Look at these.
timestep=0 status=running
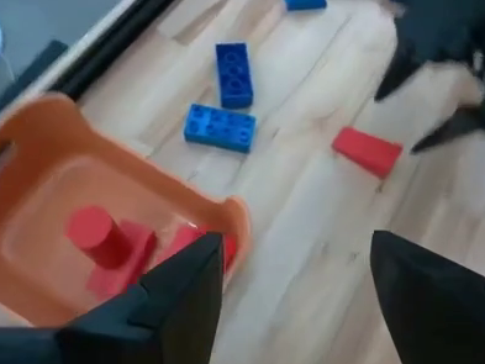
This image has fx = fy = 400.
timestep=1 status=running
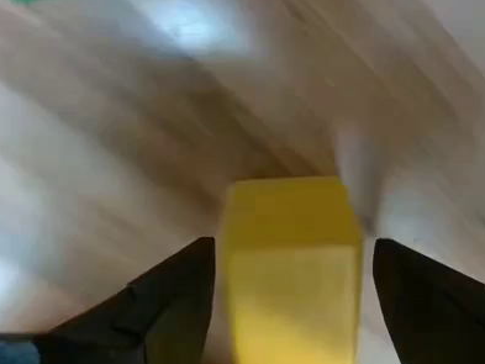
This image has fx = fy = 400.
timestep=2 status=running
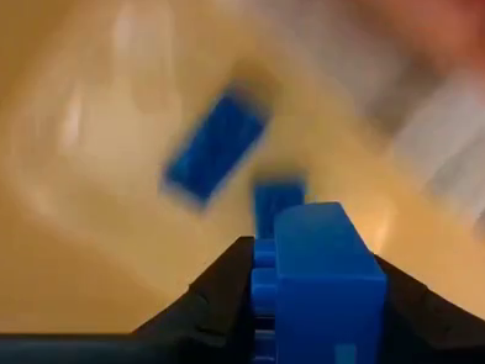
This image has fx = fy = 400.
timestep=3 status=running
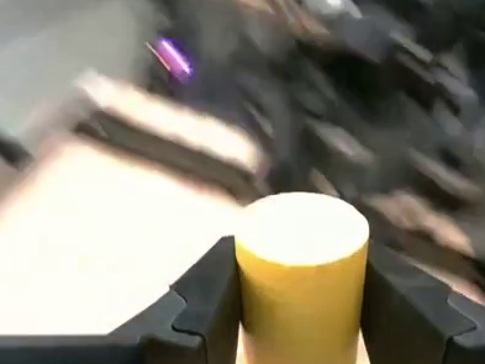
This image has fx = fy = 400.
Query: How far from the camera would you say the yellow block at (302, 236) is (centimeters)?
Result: 9 cm.
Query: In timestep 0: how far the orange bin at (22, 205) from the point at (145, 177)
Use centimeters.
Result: 11 cm.
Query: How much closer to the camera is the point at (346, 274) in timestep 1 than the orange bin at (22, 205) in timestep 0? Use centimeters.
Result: 26 cm.
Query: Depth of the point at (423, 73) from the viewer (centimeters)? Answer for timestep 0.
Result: 44 cm.
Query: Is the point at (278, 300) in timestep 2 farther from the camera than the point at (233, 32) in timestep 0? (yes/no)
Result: No.
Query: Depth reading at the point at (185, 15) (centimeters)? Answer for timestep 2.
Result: 21 cm.
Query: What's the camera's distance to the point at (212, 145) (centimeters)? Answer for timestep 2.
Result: 22 cm.
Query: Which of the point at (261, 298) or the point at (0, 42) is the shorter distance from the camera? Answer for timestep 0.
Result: The point at (261, 298).
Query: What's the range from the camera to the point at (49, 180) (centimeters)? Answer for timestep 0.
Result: 36 cm.
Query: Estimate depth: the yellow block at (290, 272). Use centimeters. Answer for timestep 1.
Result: 9 cm.
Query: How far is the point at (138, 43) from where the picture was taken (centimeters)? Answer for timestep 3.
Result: 288 cm.
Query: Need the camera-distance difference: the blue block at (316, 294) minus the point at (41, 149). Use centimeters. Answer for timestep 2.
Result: -16 cm.
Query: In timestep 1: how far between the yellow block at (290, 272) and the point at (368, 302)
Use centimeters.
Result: 5 cm.
